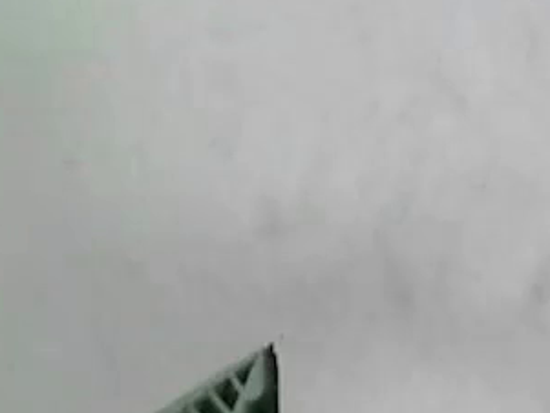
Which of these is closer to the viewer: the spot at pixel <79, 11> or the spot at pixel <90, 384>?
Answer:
spot at pixel <90, 384>
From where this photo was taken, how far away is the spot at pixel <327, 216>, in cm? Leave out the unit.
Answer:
20.5
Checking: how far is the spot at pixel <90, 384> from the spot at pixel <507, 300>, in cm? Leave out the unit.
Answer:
10.1
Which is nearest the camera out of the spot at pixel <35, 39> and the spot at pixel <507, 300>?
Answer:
spot at pixel <507, 300>
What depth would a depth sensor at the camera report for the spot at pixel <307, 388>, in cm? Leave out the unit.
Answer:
19.1
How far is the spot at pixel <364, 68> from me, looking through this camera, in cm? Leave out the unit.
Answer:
21.8
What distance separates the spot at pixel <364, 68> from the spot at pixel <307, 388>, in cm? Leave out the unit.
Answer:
8.5
